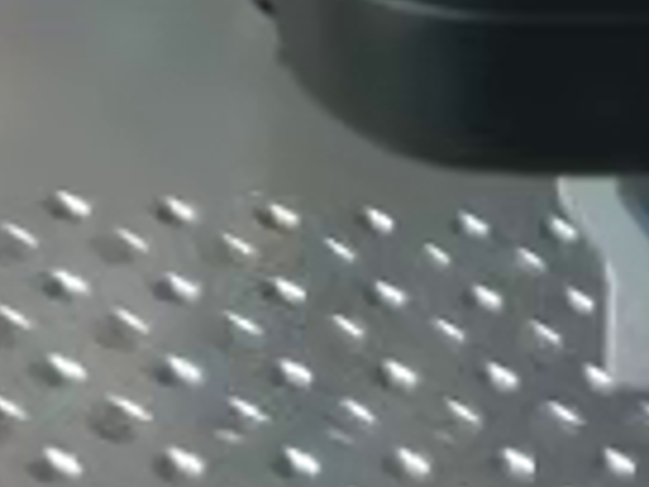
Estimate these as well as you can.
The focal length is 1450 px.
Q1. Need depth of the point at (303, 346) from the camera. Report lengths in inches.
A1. 11.0

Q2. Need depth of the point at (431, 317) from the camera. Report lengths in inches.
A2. 11.3

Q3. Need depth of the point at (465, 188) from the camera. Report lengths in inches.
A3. 12.3

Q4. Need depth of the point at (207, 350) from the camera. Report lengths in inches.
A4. 10.9

